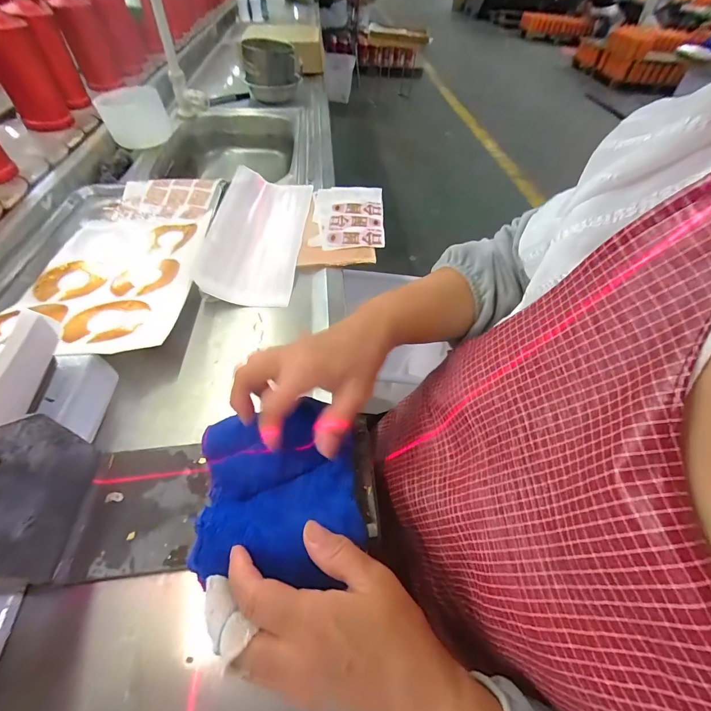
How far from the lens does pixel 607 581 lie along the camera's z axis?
14.6 centimetres

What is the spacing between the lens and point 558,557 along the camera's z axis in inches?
6.81

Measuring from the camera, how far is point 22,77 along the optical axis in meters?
0.68

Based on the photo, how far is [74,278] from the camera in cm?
48.3

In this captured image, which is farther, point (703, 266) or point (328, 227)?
point (328, 227)

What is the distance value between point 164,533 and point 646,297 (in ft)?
1.19

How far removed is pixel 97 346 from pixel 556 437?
1.417 ft

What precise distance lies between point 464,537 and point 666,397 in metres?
0.16

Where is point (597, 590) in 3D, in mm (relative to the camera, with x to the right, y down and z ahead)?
(110, 106, 152)

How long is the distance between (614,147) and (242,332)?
37.9cm

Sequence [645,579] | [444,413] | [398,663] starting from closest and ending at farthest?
[645,579], [398,663], [444,413]

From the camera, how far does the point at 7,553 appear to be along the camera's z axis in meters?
0.23

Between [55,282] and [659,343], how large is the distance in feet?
2.12

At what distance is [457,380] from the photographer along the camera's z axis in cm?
27.5

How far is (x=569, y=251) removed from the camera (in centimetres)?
20.2

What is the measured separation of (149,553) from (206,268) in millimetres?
332

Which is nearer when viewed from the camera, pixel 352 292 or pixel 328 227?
pixel 328 227

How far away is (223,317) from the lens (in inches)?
17.25

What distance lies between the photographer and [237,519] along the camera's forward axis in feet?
0.85

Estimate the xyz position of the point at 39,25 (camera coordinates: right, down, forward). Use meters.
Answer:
(-0.636, -0.665, 0.695)

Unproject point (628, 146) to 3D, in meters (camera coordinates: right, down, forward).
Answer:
(0.153, -0.117, 0.182)

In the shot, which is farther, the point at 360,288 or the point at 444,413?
the point at 360,288

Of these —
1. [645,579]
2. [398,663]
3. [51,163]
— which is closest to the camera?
[645,579]
